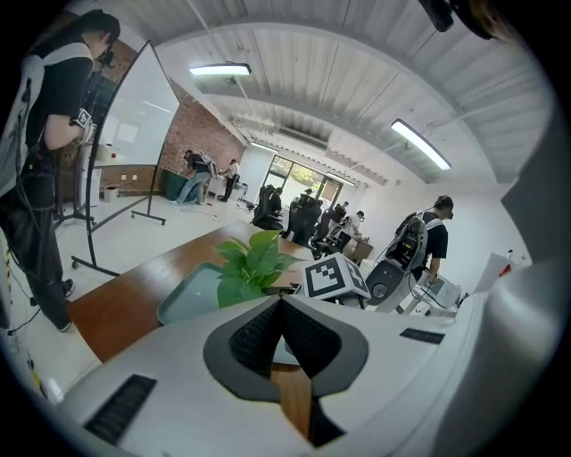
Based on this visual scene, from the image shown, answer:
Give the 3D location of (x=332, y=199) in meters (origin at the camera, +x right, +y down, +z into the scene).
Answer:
(1.784, -1.026, 4.736)

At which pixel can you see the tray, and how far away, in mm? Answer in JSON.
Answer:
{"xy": [188, 296], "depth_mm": 276}

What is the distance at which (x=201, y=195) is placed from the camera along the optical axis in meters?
3.138

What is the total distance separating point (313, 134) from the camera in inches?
133.89

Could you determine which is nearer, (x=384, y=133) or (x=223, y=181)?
(x=384, y=133)

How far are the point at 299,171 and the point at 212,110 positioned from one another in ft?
11.271

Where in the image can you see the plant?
(249, 266)

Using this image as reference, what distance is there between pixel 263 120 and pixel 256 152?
1.433 metres

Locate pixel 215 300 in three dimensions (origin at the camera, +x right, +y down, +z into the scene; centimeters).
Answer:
(-18.1, 19.4, 31.1)

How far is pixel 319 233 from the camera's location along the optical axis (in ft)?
8.051

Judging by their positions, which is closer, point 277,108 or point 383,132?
point 383,132

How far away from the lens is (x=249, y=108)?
296.4 cm

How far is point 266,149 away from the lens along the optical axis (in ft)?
15.540

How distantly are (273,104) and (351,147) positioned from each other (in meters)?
2.331

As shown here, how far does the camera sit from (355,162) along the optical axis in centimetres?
386.9

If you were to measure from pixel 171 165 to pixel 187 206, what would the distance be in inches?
44.79

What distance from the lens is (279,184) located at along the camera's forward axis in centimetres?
490.6

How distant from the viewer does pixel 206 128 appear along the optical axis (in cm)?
305.8

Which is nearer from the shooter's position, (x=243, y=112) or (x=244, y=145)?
(x=243, y=112)
